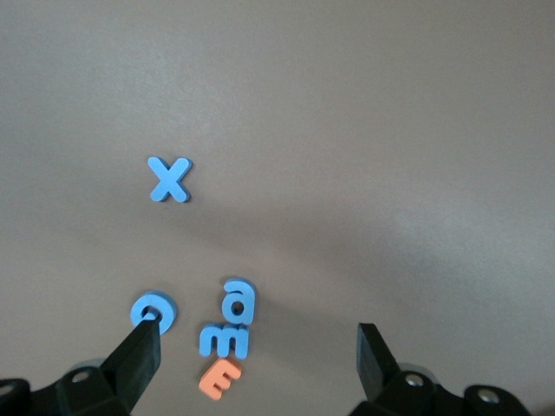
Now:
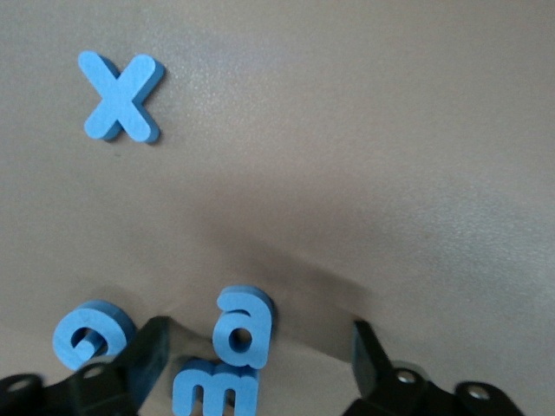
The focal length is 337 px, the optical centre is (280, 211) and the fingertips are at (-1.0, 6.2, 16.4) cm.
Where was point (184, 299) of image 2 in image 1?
[205, 287]
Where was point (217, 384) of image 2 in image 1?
[225, 335]
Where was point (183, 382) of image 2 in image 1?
[205, 335]
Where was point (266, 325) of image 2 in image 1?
[252, 299]
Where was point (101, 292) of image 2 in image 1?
[157, 285]
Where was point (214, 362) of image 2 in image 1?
[223, 322]
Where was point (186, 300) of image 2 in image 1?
[206, 287]
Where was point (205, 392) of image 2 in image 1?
[218, 340]
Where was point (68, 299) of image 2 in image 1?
[138, 290]
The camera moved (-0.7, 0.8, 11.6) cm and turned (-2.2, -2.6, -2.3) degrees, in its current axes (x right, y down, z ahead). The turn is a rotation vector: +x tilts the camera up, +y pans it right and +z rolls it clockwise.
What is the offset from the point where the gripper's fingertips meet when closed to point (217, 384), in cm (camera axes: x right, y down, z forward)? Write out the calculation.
Same point in image 1: (225, 335)
Lens distortion: small
Without the rotation = (225, 335) rotated by (2.2, 2.6, 2.3) degrees = (237, 318)
Shift in y = 318 − 384 = -66 px
Pixels from centre = 318 − 211 = 107 px
Depth = (focal length × move down − pixels from centre × move ahead) ÷ shift = (337 × 0.8 − 107 × 11.6) ÷ (-66) = (269.6 − 1241.2) ÷ (-66) = -971.6 ÷ (-66) = 14.7 cm
Right of the camera = (x − centre x) × depth ÷ focal length = (217 − 280) × 14.7 ÷ 337 = -2.7 cm
Down from the camera = (y − centre y) × depth ÷ focal length = (384 − 211) × 14.7 ÷ 337 = 7.5 cm
Offset = (right, down, depth) − fingertips = (-2.7, 7.5, 14.7) − (-1.0, 6.2, 16.4) = (-1.7, 1.3, -1.7) cm
If I closed now, would that point be between the fingertips? maybe
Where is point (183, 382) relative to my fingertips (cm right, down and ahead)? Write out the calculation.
Same point in image 1: (205, 335)
Lens distortion: small
Without the rotation = (205, 335) rotated by (2.2, 2.6, 2.3) degrees = (217, 317)
Shift in y = 317 − 382 = -65 px
Pixels from centre = 317 − 211 = 106 px
Depth = (focal length × move down − pixels from centre × move ahead) ÷ shift = (337 × 0.8 − 106 × 11.6) ÷ (-65) = (269.6 − 1229.6) ÷ (-65) = -960 ÷ (-65) = 14.8 cm
Right of the camera = (x − centre x) × depth ÷ focal length = (183 − 280) × 14.8 ÷ 337 = -4.3 cm
Down from the camera = (y − centre y) × depth ÷ focal length = (382 − 211) × 14.8 ÷ 337 = 7.5 cm
Offset = (right, down, depth) − fingertips = (-4.3, 7.5, 14.8) − (-1.0, 6.2, 16.4) = (-3.3, 1.3, -1.6) cm
If I closed now, would that point be between the fingertips? maybe
